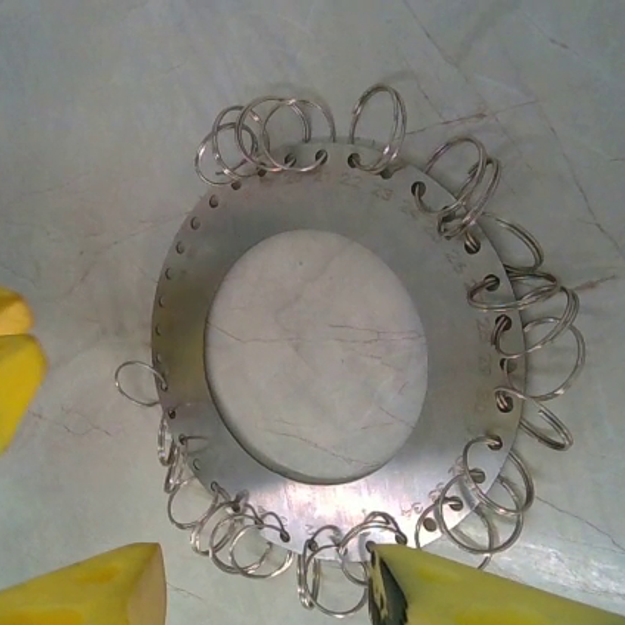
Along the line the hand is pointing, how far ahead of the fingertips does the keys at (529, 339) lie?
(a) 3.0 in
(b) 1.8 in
a
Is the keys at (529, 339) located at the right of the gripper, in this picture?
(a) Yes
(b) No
a
